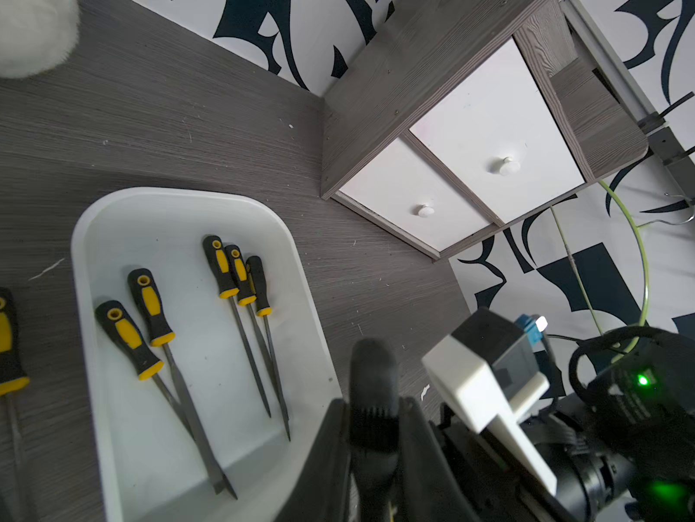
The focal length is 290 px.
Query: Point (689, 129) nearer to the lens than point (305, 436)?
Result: no
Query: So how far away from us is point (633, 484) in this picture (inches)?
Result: The z-distance from the camera to point (633, 484) is 7 inches.
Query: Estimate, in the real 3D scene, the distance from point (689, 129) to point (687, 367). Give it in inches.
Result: The actual distance between point (689, 129) and point (687, 367) is close to 25 inches.
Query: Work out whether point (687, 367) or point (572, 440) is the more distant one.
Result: Of point (687, 367) and point (572, 440), the one with the larger depth is point (572, 440).
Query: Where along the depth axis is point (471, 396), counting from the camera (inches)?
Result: Relative to the camera, point (471, 396) sits at a depth of 5 inches.
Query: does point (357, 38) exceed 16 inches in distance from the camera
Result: yes
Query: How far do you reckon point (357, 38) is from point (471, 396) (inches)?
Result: The distance separating point (357, 38) and point (471, 396) is roughly 24 inches.
